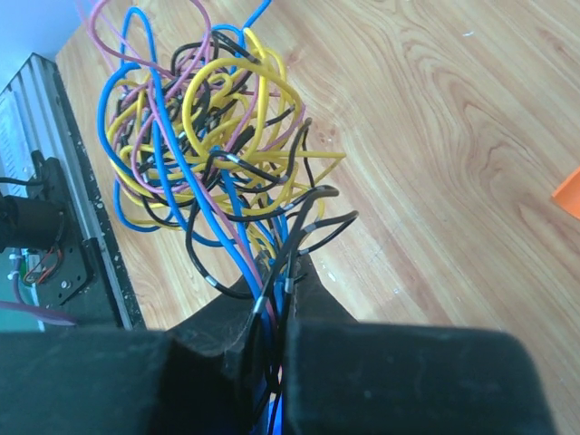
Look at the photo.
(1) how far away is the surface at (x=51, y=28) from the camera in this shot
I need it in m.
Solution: 0.604
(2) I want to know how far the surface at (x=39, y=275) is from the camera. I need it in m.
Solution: 0.507
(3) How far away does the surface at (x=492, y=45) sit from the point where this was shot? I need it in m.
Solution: 0.288
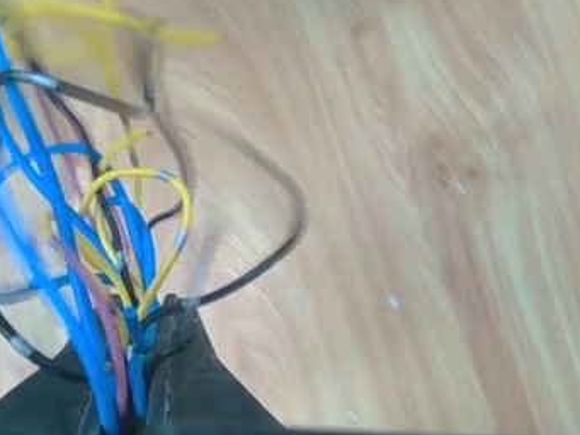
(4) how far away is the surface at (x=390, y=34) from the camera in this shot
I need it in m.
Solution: 0.319
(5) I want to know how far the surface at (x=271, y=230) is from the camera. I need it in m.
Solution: 0.314
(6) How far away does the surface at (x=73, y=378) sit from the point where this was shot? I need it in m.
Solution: 0.095
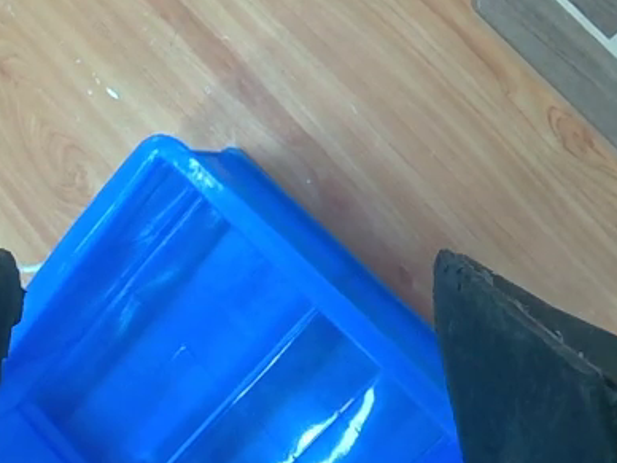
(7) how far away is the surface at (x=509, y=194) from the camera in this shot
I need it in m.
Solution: 0.315
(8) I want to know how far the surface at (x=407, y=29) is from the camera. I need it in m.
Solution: 0.316
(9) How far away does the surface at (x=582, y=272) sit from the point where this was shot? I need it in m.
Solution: 0.312
